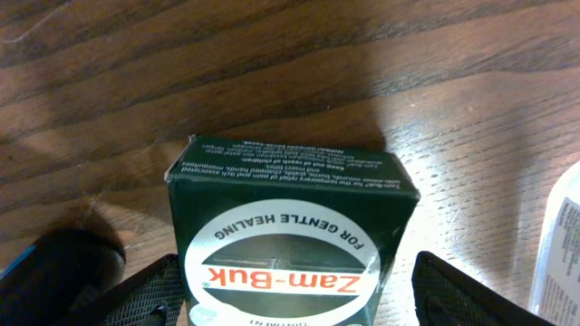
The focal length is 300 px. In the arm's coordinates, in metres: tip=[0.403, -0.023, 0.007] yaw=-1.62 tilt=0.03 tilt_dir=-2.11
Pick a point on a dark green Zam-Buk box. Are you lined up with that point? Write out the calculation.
Dark green Zam-Buk box: pixel (293, 212)
Where the gripper would land: (290, 267)
Error right in the picture ≈ 0.001 m
Error up in the picture ≈ 0.029 m
Picture right, in the arm's axes = (cos(yaw), sin(yaw)) = (cos(-1.62), sin(-1.62)) = (-0.049, -0.999)
Picture up, in the arm's axes = (-sin(yaw), cos(yaw)) = (0.999, -0.049)
Move = error right × picture right + error up × picture up = 0.001 × (-0.049, -0.999) + 0.029 × (0.999, -0.049) = (0.029, -0.002) m
Target = tip + move = (0.403, -0.023) + (0.029, -0.002) = (0.432, -0.025) m
Length of the move = √(0.029² + (-0.002)²) = 0.029 m
Lined up (within 0.02 m)? 0.029 ≥ 0.02, so no
